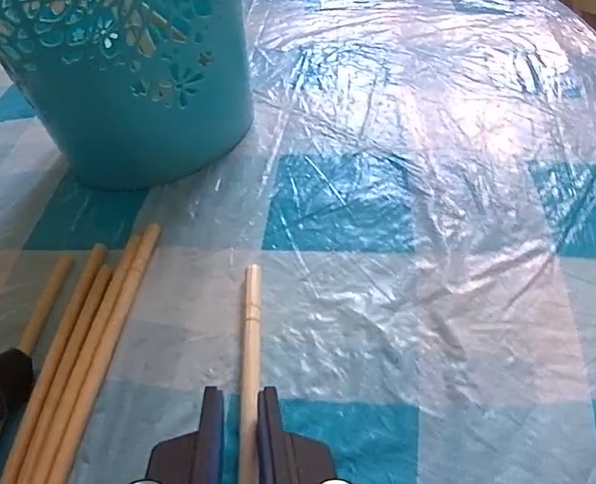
From the lens, the tall turquoise plastic basket located at (120,29) is about 14.4 centimeters away.
From the lens, the surface at (22,345) is about 15.0 centimeters away.
From the lens, the blue-and-white checked desk located at (472,251) is about 16.2 centimeters away.
From the lens, the surface at (477,293) is about 14.9 centimeters away.
From the lens, the surface at (112,305) is about 15.7 centimeters away.
From the lens, the surface at (503,66) is about 24.6 centimeters away.
